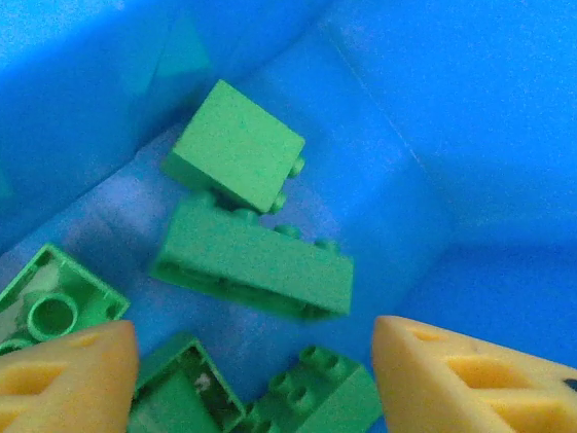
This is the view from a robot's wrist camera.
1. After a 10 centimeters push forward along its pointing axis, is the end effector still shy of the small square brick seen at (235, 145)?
no
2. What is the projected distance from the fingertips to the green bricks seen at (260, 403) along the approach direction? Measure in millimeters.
31 millimeters
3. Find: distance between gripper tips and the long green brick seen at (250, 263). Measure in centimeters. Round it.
3 centimeters
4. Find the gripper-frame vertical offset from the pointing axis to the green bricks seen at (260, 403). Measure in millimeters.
down by 65 millimeters
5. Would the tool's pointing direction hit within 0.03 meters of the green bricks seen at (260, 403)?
no
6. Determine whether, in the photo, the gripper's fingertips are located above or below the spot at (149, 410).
above
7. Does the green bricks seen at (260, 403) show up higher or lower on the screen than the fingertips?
lower
